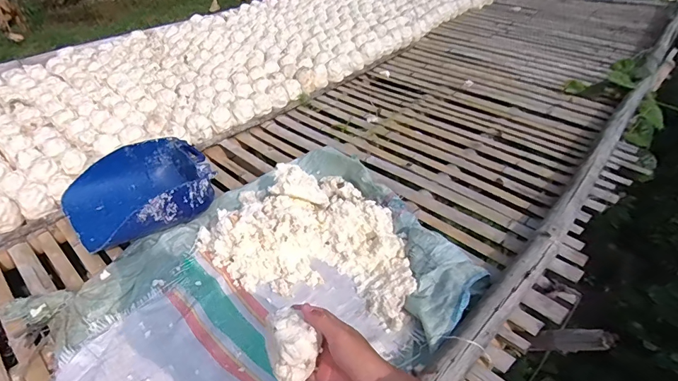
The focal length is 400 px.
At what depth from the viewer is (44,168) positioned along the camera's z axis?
995mm

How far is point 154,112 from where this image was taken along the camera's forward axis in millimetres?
1266

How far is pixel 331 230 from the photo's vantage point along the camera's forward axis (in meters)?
0.922

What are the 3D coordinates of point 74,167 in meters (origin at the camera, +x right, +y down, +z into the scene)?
(-0.736, -0.063, 1.038)

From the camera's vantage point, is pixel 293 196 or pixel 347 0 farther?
pixel 347 0

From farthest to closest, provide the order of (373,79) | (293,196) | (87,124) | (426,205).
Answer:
(373,79) > (87,124) > (426,205) > (293,196)

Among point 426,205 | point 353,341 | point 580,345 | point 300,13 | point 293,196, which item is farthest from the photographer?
point 300,13

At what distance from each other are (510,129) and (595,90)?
1.411 ft

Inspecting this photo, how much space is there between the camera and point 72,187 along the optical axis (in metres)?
0.929

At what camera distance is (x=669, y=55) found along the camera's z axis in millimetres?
1743

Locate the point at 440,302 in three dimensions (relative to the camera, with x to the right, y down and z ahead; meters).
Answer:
(0.186, 0.213, 0.774)

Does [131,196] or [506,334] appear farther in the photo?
[131,196]

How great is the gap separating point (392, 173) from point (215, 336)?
67.2 cm

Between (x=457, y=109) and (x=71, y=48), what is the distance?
1.567 metres

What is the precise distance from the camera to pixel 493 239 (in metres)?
0.976

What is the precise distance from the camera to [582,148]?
1.308m

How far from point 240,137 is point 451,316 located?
0.894m

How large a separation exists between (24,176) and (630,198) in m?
2.145

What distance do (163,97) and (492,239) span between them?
1.125 m

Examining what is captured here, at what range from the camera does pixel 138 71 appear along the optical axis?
1.490 m

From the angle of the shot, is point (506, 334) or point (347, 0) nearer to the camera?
point (506, 334)

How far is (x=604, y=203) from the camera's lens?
1.106m

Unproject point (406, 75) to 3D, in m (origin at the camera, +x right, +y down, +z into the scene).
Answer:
(0.275, -0.482, 1.744)
